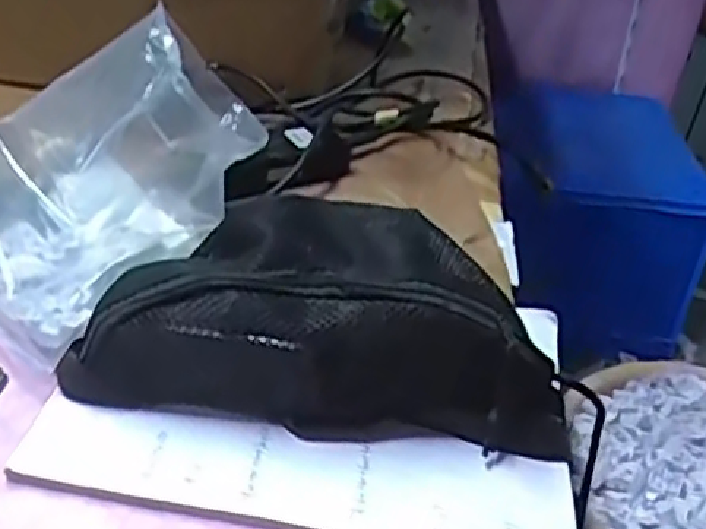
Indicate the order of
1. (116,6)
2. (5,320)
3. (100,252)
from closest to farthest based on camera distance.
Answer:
(5,320)
(100,252)
(116,6)

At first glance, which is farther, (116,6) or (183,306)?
(116,6)

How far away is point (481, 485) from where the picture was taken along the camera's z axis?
490 millimetres

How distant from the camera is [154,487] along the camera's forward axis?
0.474 metres

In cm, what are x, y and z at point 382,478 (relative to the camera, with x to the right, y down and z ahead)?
(1.6, 11.6, 48.2)

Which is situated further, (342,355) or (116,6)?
(116,6)

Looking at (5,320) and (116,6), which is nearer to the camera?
(5,320)

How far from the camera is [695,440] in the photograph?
100.1cm

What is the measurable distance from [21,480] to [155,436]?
0.074m

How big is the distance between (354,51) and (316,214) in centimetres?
63.7

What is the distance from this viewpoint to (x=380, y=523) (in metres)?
0.454

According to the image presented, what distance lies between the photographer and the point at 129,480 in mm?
478

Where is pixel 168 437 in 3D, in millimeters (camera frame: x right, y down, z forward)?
(-104, 97, 499)

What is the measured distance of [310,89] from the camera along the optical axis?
977 mm

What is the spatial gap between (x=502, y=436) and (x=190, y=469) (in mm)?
174

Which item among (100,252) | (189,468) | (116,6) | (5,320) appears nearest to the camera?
(189,468)

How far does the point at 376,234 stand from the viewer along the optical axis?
56.7 centimetres

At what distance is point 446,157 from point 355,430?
46.3cm

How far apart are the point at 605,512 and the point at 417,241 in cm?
47.7

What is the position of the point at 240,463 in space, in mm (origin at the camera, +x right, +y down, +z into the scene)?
(-61, 109, 485)

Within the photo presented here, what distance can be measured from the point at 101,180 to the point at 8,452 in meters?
0.236

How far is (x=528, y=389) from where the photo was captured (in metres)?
0.514

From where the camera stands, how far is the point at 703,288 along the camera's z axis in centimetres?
254.4
